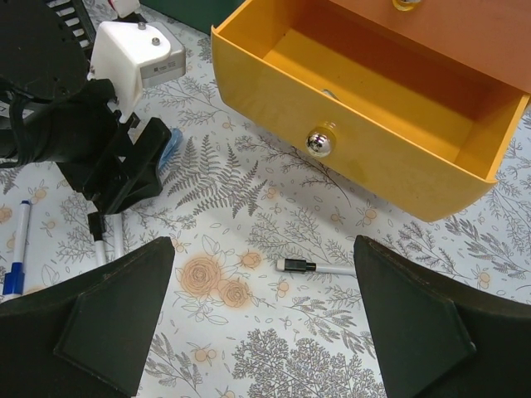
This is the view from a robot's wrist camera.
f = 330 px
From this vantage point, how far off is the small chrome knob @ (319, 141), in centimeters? around 24.4 cm
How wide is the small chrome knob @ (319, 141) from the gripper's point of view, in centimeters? around 2.0 cm
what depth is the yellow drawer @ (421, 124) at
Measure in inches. around 11.9 in
